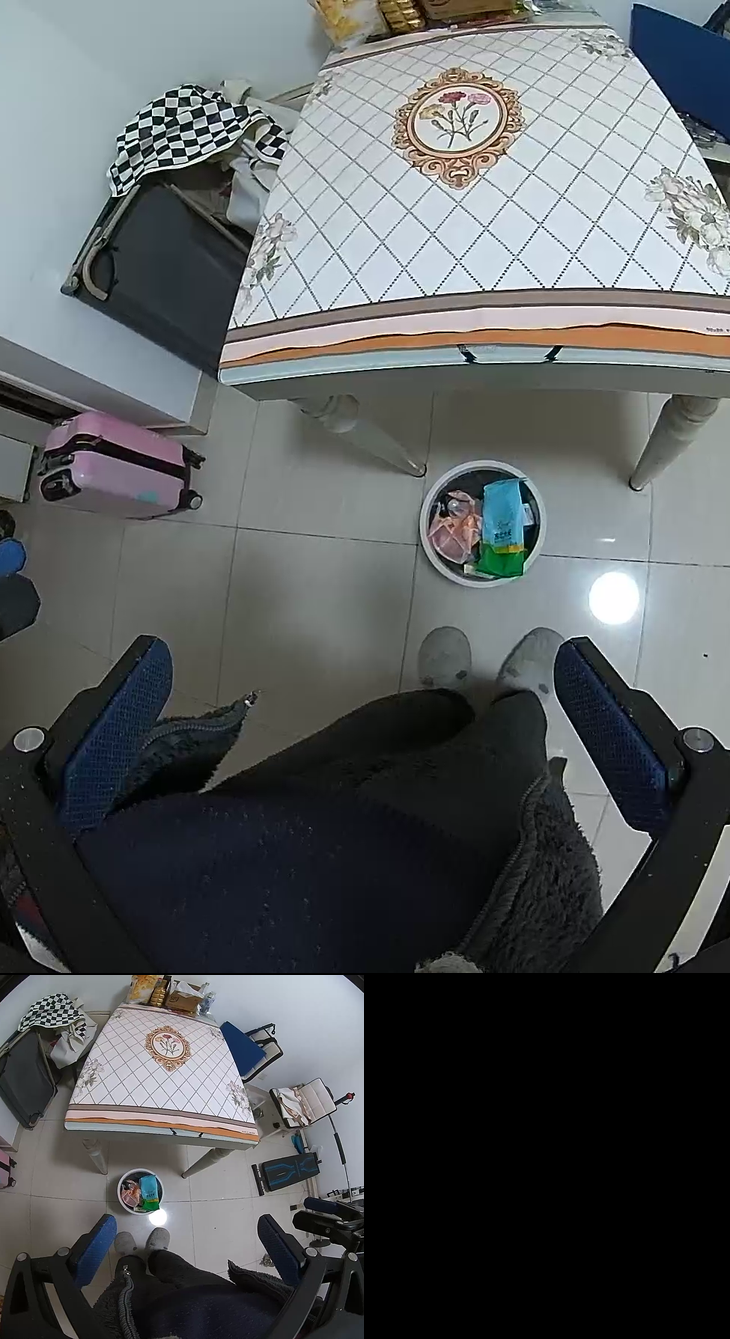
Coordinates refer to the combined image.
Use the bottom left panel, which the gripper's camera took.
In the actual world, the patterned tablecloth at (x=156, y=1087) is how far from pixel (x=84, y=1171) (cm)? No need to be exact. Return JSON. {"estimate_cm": 82}
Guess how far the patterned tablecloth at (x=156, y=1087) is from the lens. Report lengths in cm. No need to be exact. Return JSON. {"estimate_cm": 56}
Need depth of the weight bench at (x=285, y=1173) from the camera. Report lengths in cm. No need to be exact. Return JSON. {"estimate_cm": 150}
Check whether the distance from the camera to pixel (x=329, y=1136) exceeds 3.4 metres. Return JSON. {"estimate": false}
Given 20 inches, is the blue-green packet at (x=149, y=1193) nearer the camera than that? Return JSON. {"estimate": false}
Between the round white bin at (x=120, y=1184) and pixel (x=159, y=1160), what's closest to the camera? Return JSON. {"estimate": "round white bin at (x=120, y=1184)"}
